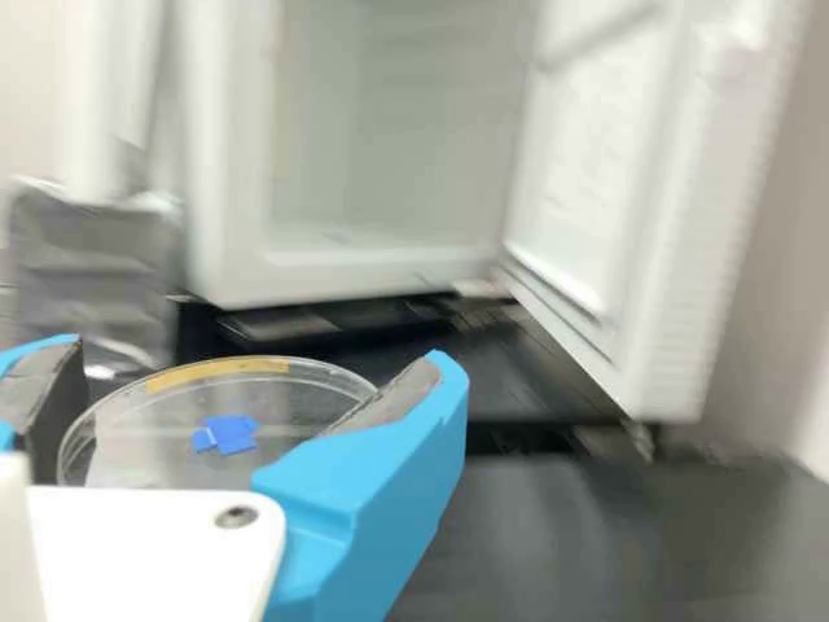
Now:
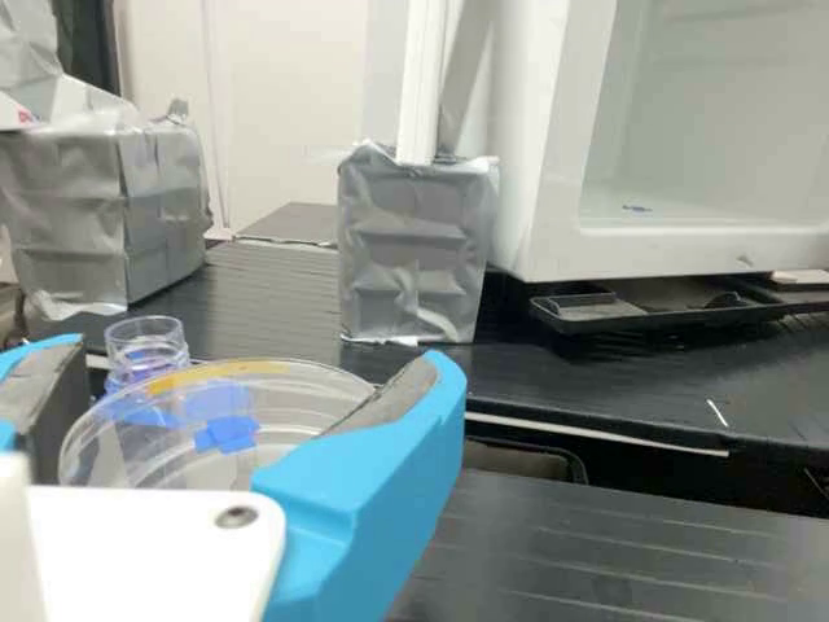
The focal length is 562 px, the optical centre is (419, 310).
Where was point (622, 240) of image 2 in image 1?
[309, 266]
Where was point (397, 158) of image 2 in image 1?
[68, 197]
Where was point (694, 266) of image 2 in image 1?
[379, 285]
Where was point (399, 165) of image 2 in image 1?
[70, 204]
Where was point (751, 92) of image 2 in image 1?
[428, 143]
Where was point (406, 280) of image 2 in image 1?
[88, 313]
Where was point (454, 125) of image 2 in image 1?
[148, 164]
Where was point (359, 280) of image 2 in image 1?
[32, 316]
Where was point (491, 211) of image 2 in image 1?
[173, 245]
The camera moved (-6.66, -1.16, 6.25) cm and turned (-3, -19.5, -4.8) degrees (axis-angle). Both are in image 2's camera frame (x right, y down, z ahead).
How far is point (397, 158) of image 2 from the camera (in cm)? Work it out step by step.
In image 1: (68, 197)
Lens distortion: small
Corrected for the turn = (68, 197) rotated by (3, 19.5, 4.8) degrees = (302, 164)
Shift in x = 302 - 397 = -95 px
Pixels from centre = 302 - 419 = -117 px
Depth = (focal length × move right - pixels from centre × move ahead) / shift = (562 × (-6.66) - (-117) × 6.25) / (-95) = (-3742.92 - (-731.25)) / (-95) = -3011.67 / (-95) = 31.7 cm
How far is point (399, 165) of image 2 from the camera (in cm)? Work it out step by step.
In image 1: (70, 204)
Lens distortion: small
Corrected for the turn = (70, 204) rotated by (3, 19.5, 4.8) degrees = (303, 171)
Shift in x = 303 - 399 = -96 px
Pixels from centre = 303 - 419 = -116 px
Depth = (focal length × move right - pixels from centre × move ahead) / shift = (562 × (-6.66) - (-116) × 6.25) / (-96) = (-3742.92 - (-725)) / (-96) = -3017.92 / (-96) = 31.4 cm
